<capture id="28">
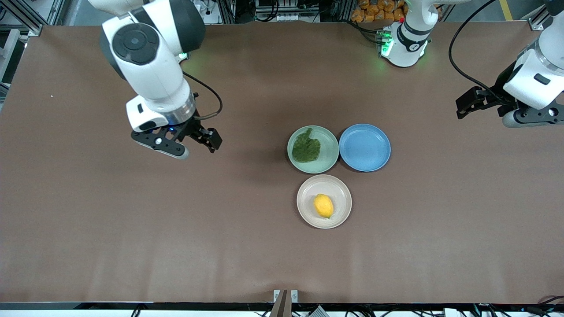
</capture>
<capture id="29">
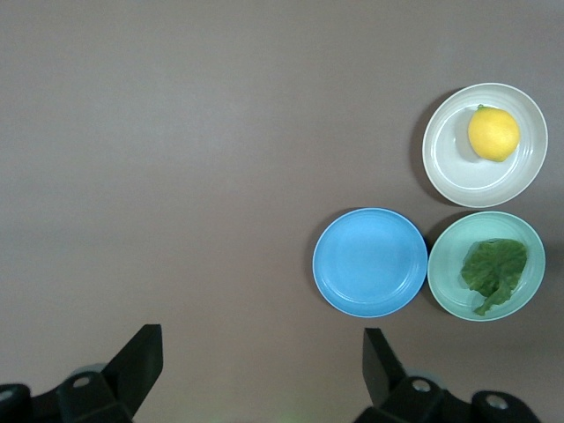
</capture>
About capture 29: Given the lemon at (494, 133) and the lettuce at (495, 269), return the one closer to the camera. the lemon
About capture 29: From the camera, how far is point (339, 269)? around 611 millimetres
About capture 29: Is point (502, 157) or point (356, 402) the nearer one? point (502, 157)
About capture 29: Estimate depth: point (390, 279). around 610 millimetres
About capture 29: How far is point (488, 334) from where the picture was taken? around 624 millimetres
